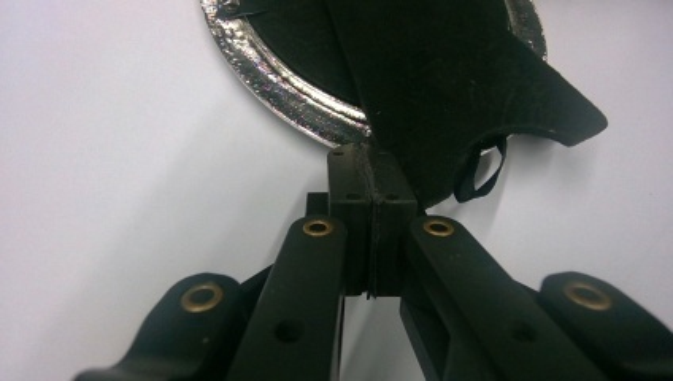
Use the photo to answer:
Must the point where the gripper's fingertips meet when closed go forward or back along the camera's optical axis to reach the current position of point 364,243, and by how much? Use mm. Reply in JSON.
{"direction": "back", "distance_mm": 26}

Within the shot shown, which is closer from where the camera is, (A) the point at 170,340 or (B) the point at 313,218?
(A) the point at 170,340

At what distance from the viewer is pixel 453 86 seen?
10.9 centimetres

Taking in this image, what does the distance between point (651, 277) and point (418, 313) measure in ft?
0.266

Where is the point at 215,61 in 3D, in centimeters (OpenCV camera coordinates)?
(-4.8, -5.1, 13.5)

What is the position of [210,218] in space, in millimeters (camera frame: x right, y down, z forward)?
(-40, 9, 109)

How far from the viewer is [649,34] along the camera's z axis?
141mm

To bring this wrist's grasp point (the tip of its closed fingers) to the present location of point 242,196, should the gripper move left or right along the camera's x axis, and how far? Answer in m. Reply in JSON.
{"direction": "left", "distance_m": 0.035}

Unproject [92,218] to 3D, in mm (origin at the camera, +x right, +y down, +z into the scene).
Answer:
(-77, 9, 108)

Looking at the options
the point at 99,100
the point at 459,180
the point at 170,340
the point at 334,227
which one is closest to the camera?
the point at 170,340

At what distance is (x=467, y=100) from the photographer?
4.17 inches

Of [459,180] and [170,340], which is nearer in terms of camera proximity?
[170,340]

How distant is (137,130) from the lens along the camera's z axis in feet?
0.399

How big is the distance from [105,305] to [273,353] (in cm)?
7.8

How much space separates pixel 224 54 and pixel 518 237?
12.2 centimetres

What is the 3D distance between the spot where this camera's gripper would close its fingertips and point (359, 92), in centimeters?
2.8

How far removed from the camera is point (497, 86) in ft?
0.350

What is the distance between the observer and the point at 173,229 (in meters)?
0.107

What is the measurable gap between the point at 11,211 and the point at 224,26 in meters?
0.096

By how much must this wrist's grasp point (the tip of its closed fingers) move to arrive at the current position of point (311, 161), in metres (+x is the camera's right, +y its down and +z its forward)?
(-0.013, -0.005, 0.006)

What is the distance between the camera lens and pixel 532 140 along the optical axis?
12.1 centimetres

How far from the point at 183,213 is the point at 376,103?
0.071m

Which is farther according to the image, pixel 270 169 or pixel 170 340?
pixel 270 169

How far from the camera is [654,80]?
132 millimetres

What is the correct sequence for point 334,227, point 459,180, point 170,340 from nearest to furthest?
point 170,340 → point 334,227 → point 459,180

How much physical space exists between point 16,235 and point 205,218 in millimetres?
58

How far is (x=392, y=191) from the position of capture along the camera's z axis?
0.268ft
